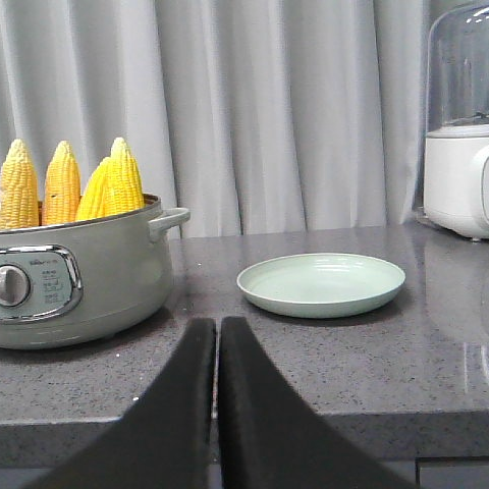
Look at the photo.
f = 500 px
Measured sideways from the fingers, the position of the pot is 13.7 cm left.
